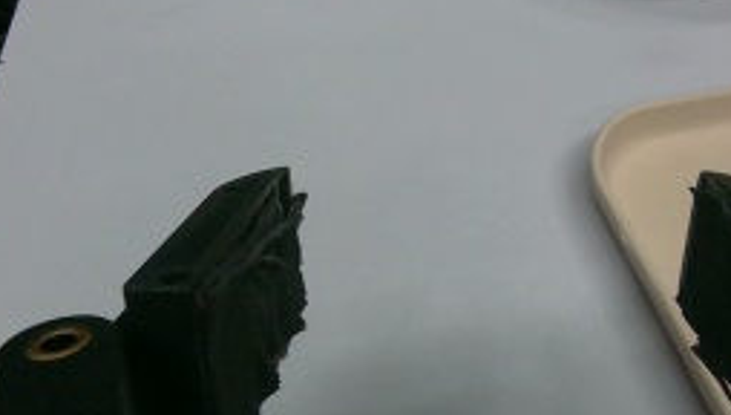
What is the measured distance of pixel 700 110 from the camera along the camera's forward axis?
0.215m

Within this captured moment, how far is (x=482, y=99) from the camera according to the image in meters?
0.244

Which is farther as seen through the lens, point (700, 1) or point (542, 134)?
point (700, 1)

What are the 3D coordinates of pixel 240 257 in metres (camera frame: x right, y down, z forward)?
(-0.015, 0.006, 0.081)

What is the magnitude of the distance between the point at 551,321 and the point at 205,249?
12.8cm

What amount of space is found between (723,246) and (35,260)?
0.202 metres

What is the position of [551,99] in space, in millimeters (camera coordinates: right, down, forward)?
(74, -43, 241)

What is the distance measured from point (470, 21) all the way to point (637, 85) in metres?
0.080

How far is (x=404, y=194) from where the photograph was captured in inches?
8.50

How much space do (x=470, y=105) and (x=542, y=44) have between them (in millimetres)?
52

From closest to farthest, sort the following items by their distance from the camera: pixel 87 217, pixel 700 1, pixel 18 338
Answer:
1. pixel 18 338
2. pixel 87 217
3. pixel 700 1

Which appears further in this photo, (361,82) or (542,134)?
(361,82)

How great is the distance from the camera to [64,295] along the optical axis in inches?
7.98

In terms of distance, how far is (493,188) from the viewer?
214mm

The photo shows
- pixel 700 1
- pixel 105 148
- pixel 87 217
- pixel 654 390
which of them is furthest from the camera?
pixel 700 1

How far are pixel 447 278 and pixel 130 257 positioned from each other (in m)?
0.101

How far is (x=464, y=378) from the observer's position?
17.1 cm

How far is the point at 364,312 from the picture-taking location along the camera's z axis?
0.616 ft

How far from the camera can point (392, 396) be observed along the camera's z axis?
170 millimetres

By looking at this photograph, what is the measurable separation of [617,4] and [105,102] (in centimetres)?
22.8

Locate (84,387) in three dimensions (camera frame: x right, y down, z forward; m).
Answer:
(-0.027, 0.017, 0.064)

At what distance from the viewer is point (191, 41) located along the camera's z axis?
0.934 ft

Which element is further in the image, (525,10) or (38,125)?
(525,10)
